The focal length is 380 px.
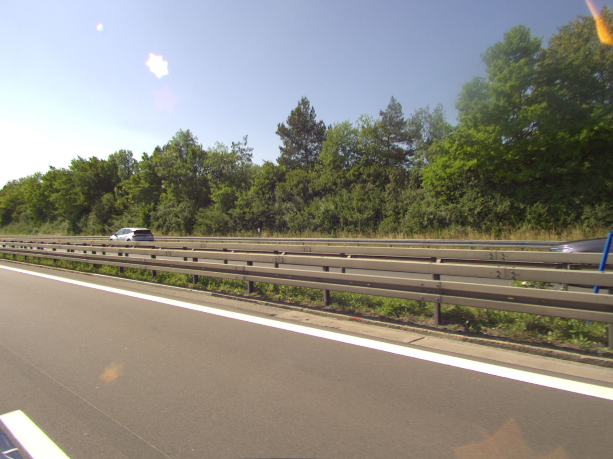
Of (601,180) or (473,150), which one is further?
(473,150)

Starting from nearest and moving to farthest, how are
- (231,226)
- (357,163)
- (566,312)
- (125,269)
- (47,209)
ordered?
(566,312) < (125,269) < (357,163) < (231,226) < (47,209)

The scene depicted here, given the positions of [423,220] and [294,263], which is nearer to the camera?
[294,263]

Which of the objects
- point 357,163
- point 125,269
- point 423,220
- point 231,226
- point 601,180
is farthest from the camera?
point 231,226

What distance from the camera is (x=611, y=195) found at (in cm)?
2003

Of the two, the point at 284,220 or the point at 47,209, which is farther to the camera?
the point at 47,209

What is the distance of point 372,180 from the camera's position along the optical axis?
1139 inches

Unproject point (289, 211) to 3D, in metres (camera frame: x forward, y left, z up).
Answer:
(32.16, 1.52, 1.48)

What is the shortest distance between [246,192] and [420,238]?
18532 millimetres

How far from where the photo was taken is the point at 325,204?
3046cm

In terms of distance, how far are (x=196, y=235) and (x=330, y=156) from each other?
15.8 meters

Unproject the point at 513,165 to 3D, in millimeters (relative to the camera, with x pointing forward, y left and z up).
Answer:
(23085, -11984, 3623)

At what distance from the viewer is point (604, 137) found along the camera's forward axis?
1977cm

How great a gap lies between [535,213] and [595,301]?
18.7 m

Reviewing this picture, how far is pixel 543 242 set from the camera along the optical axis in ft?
54.0

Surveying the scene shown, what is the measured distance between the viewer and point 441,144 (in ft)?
81.5

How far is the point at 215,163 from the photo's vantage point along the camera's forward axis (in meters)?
37.8

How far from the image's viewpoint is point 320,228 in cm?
2902

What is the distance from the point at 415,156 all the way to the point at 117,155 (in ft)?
140

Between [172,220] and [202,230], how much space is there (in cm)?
608

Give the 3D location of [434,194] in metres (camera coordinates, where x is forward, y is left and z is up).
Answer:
(24.42, -7.96, 2.14)

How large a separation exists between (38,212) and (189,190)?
5384 centimetres

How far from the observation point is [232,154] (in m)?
40.0
